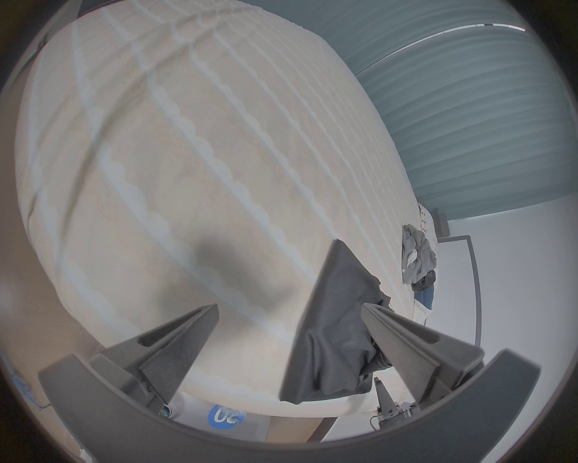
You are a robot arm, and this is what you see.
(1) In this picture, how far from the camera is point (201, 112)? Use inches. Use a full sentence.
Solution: Relative to the camera, point (201, 112) sits at a depth of 5.0 inches.
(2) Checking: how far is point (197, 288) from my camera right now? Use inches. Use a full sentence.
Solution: The camera sees point (197, 288) at a depth of 4.3 inches.
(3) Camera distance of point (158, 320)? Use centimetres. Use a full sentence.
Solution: The camera is separated from point (158, 320) by 8.6 centimetres.
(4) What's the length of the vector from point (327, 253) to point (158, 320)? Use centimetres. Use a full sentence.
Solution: Taking depth into account, point (327, 253) and point (158, 320) are 20.5 centimetres apart.
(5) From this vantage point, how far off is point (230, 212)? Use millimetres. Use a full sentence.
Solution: The estimated depth of point (230, 212) from the camera is 139 millimetres.
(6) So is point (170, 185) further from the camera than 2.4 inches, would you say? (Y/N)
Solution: Y.
